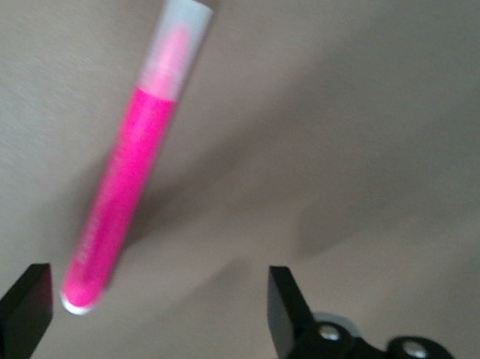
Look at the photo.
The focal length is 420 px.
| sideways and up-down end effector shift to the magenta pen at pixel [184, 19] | 0.8 cm to the right, then 9.9 cm up |
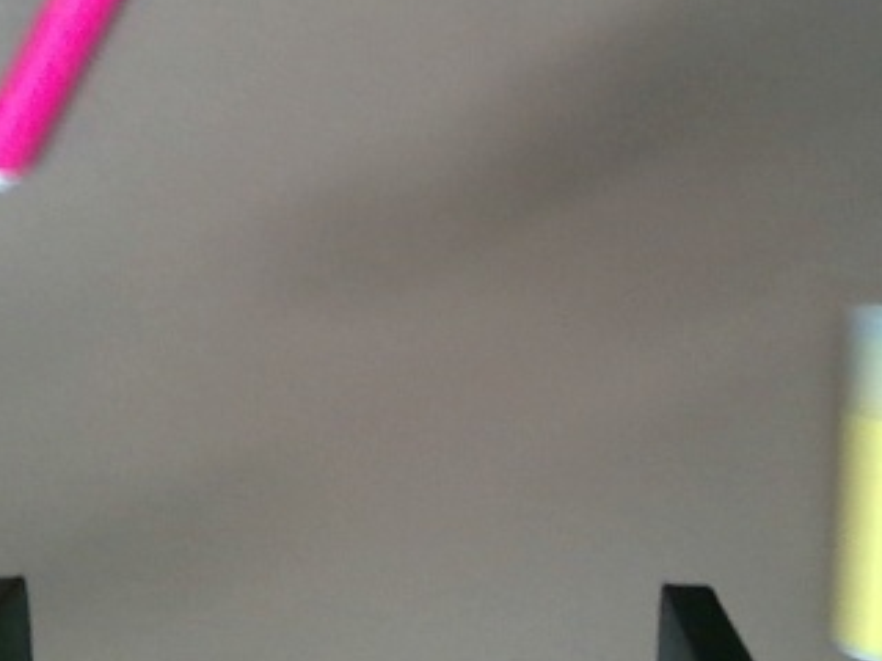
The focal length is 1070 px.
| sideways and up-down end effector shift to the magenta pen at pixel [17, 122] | 9.4 cm to the left, then 7.3 cm up |
